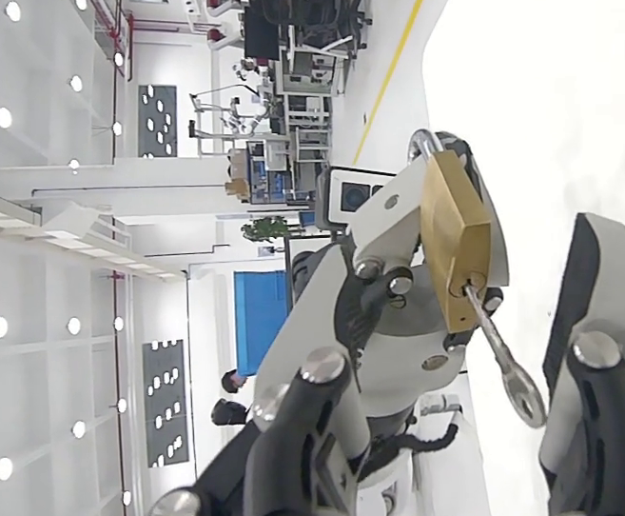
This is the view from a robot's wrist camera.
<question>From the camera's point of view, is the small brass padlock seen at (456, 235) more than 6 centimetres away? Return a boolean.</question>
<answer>True</answer>
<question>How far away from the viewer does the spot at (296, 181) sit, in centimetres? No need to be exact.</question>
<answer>Approx. 633 centimetres</answer>
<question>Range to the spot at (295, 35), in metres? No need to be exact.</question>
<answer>Approx. 4.64 metres</answer>
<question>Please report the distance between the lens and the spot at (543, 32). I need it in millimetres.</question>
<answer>Approx. 316 millimetres</answer>
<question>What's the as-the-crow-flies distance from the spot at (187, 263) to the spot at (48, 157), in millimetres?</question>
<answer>Approx. 2038 millimetres</answer>
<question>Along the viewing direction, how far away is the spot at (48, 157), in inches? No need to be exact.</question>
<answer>Approx. 242 inches</answer>
